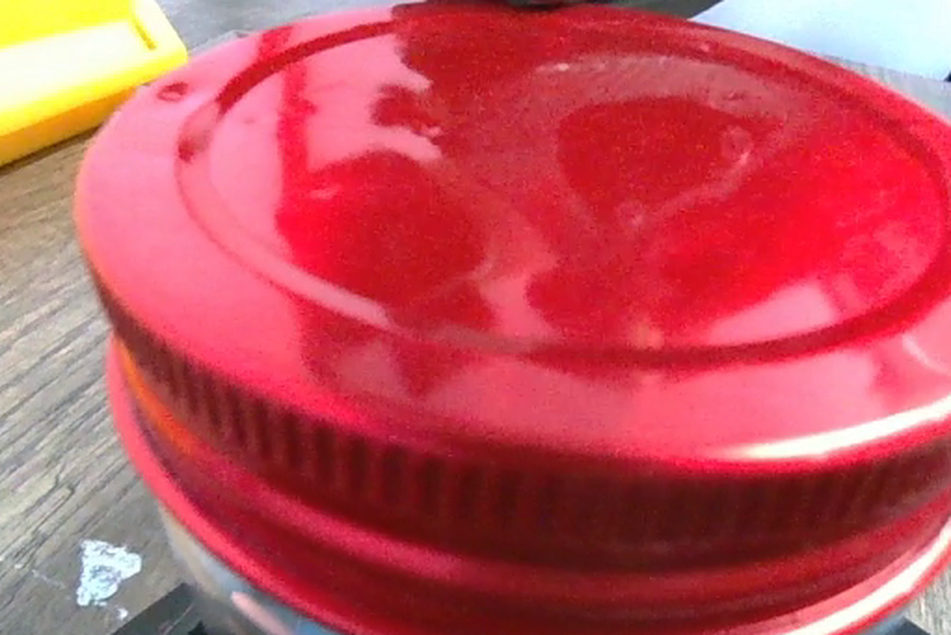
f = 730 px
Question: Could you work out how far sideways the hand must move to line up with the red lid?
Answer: right 0.3 centimetres

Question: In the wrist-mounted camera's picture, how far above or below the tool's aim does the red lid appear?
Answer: up 5.3 centimetres

